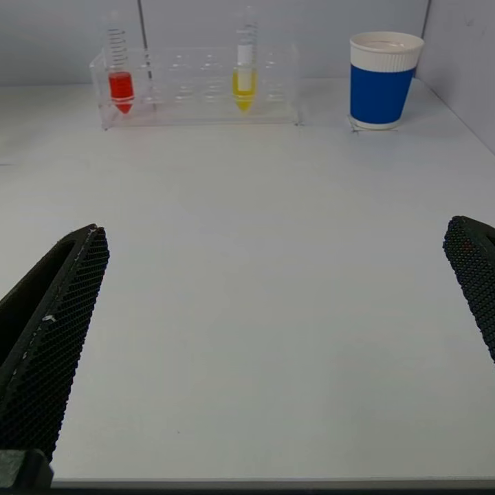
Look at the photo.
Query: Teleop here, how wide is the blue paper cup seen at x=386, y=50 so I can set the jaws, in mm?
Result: About 63 mm.
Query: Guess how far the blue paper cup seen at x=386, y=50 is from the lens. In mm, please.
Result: About 453 mm.
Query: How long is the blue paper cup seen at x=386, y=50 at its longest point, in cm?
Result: About 10.9 cm.
